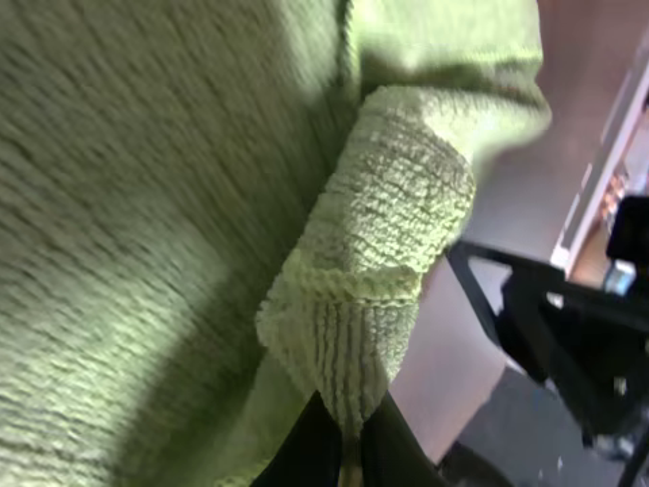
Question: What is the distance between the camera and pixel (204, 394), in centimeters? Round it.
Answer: 13 centimeters.

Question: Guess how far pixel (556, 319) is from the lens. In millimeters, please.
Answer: 192 millimeters.

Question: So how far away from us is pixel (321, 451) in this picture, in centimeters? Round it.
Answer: 6 centimeters.

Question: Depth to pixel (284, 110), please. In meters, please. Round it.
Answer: 0.12 meters.

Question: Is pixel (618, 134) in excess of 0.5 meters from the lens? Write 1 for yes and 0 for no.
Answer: 1

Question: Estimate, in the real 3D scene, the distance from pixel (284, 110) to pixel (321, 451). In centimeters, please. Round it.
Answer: 8 centimeters.

